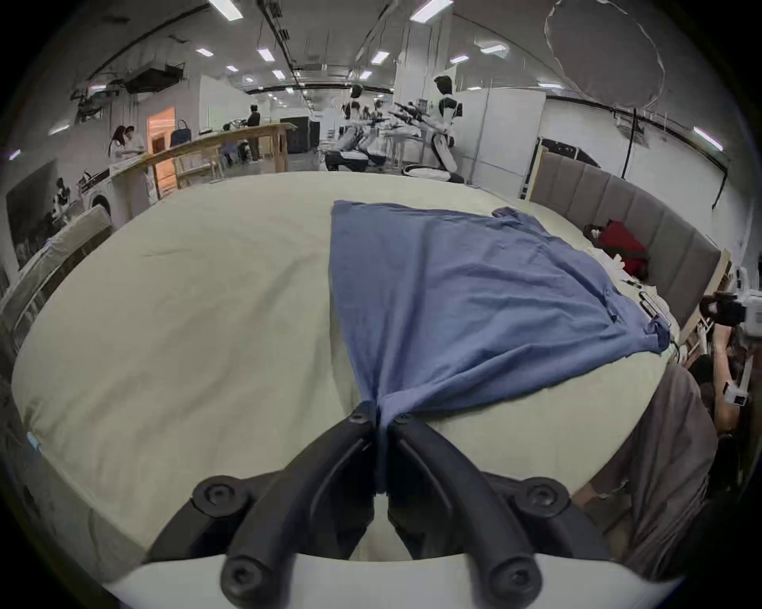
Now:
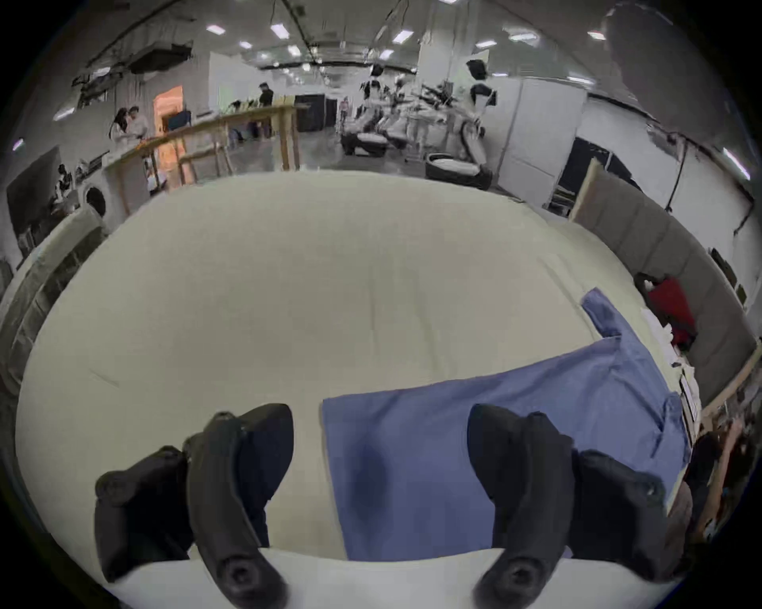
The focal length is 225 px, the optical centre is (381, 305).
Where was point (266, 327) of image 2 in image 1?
[290, 217]
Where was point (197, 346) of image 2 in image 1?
[246, 227]
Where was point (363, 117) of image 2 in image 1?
[345, 136]
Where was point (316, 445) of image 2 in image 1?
[318, 242]
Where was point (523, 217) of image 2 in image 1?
[472, 193]
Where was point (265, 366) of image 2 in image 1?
[291, 226]
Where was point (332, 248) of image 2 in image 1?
[326, 197]
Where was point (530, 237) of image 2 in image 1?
[472, 200]
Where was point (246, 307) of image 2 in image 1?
[277, 214]
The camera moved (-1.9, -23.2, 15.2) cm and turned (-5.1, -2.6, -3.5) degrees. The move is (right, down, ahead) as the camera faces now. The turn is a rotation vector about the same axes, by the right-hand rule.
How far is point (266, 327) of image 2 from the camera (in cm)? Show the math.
Same point in image 1: (290, 217)
Lens distortion: too large to triangulate
Depth: about 22.1 cm
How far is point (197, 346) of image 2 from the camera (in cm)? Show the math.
Same point in image 1: (246, 227)
Lens distortion: too large to triangulate
Depth: about 18.9 cm
